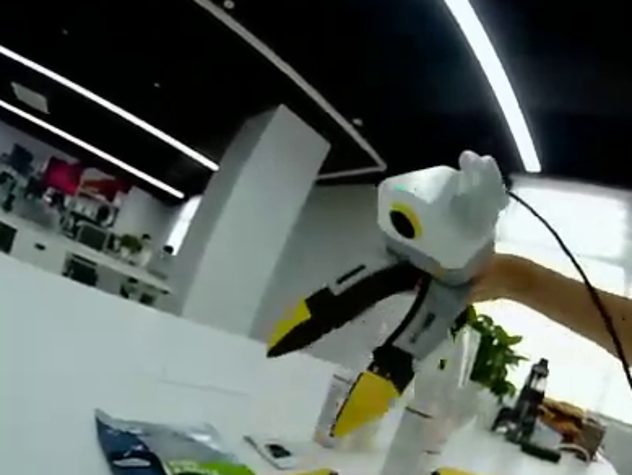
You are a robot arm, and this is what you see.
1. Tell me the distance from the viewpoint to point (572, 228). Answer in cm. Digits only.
203.8
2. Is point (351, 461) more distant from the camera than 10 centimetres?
yep
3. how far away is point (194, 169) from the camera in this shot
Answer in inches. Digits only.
197.4
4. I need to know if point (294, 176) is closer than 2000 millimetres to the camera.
nope
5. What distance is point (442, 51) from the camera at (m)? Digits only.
2.004
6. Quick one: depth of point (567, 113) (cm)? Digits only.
183.4
